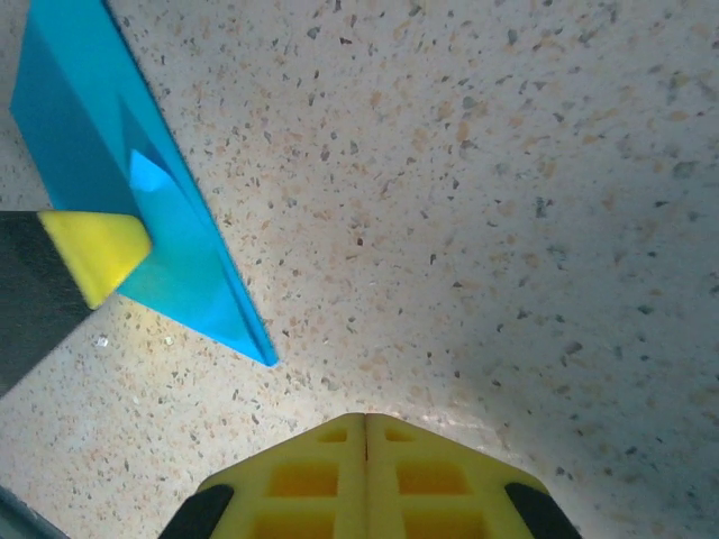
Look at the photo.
Q: gripper to the blue paper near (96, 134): go left or go right?
A: Left!
Q: How far ahead of the fingertips is the blue paper, measured along the gripper's pointing direction? No need to be exact.
A: I'd say 129 mm.
Q: Looking at the wrist camera feed, what's the up/down separation between the blue paper and the gripper's pointing line? No need to be exact.
A: Go 43 mm up.
